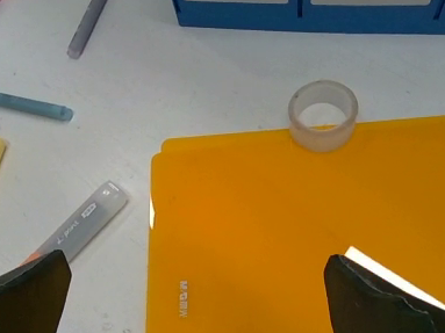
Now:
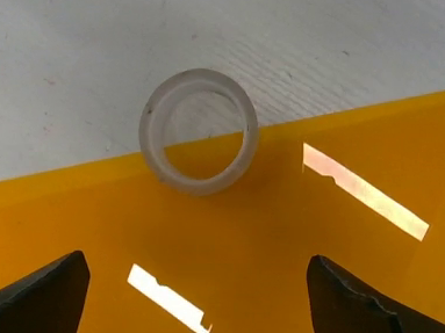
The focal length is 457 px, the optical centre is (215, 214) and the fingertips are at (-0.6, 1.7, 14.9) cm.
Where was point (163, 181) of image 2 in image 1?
[296, 139]
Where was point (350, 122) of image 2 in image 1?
[411, 124]
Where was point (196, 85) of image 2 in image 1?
[325, 88]
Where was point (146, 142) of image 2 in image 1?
[293, 112]
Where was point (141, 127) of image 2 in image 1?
[289, 104]
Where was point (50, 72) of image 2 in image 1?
[236, 88]
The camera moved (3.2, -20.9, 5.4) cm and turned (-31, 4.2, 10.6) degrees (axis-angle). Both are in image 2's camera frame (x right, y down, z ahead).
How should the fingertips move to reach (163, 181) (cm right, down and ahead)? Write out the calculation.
In image 1: (296, 139)
Lens distortion: small
With the camera's turn undone = (296, 139) rotated by (31, -4.2, -10.6) degrees = (233, -186)
Parallax in y = -186 − 181 = -367 px
Pixels from centre = -186 − 214 = -400 px
Depth = (focal length × move down − pixels from centre × move ahead) ÷ parallax = (457 × (-20.9) − (-400) × 5.4) ÷ (-367) = (-9551.3 − (-2160)) ÷ (-367) = -7391.3 ÷ (-367) = 20.1 cm
Right of the camera = (x − centre x) × depth ÷ focal length = (163 − 215) × 20.1 ÷ 457 = -2.3 cm
Down from the camera = (y − centre y) × depth ÷ focal length = (181 − 214) × 20.1 ÷ 457 = -1.5 cm
Offset = (right, down, depth) − fingertips = (-2.3, -1.5, 20.1) − (-0.6, 1.7, 14.9) = (-1.7, -3.2, 5.2) cm
Would the fingertips close on that exact spot? no
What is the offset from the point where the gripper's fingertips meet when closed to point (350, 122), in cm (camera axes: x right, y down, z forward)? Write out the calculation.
In image 1: (411, 124)
Lens distortion: small
With the camera's turn undone = (411, 124) rotated by (31, -4.2, -10.6) degrees = (378, -238)
Parallax in y = -238 − 122 = -360 px
Pixels from centre = -238 − 214 = -452 px
Depth = (focal length × move down − pixels from centre × move ahead) ÷ parallax = (457 × (-20.9) − (-452) × 5.4) ÷ (-360) = (-9551.3 − (-2440.8)) ÷ (-360) = -7110.5 ÷ (-360) = 19.8 cm
Right of the camera = (x − centre x) × depth ÷ focal length = (350 − 215) × 19.8 ÷ 457 = 5.8 cm
Down from the camera = (y − centre y) × depth ÷ focal length = (122 − 214) × 19.8 ÷ 457 = -4.0 cm
Offset = (right, down, depth) − fingertips = (5.8, -4.0, 19.8) − (-0.6, 1.7, 14.9) = (6.4, -5.7, 4.9) cm
Would the fingertips close on that exact spot? no
